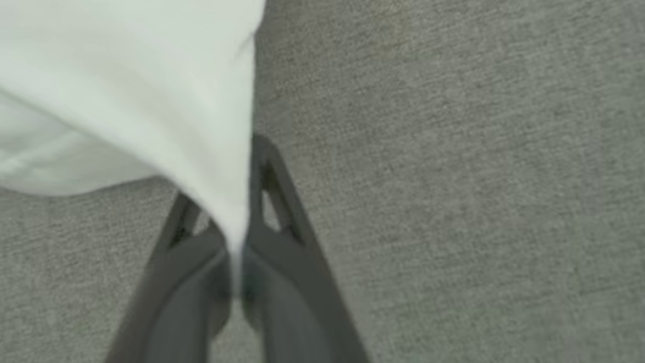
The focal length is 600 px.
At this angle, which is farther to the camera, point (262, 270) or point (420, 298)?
point (420, 298)

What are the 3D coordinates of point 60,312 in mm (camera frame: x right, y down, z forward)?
(-74, 38, 168)

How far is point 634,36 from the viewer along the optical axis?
0.146 metres

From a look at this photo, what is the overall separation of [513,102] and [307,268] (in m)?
0.089

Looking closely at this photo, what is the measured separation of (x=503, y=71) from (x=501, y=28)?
1.0cm

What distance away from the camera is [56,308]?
0.168m

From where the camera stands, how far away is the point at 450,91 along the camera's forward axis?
0.498ft

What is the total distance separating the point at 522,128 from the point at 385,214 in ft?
0.123

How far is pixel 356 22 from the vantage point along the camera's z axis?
154 mm

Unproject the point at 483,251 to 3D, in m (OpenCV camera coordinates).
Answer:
(0.037, 0.016, 0.152)

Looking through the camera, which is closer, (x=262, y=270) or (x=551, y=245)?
(x=262, y=270)

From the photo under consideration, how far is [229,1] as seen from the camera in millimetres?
124

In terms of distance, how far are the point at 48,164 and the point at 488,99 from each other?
10.7cm

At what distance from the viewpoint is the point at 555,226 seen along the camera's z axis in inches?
5.87

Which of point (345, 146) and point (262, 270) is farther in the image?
point (345, 146)

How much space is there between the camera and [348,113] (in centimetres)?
15.5

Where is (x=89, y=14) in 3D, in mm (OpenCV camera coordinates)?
(-50, -36, 123)

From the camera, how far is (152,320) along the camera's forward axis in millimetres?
69

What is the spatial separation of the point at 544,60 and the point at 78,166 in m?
0.113

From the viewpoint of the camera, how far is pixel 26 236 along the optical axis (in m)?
0.168

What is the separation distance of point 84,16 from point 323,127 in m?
0.065
